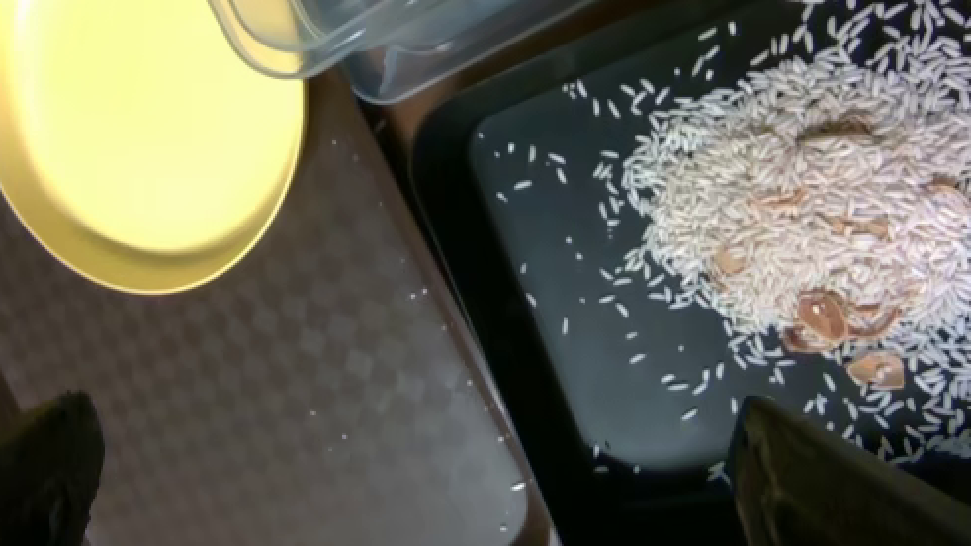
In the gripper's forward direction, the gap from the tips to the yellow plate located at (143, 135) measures 21.9 centimeters.
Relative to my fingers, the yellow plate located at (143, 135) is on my left.
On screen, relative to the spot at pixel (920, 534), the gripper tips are higher.
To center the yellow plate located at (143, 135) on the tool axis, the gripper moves 12.7 centimeters to the left and 2.1 centimeters down.
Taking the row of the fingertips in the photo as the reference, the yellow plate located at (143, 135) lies above it.
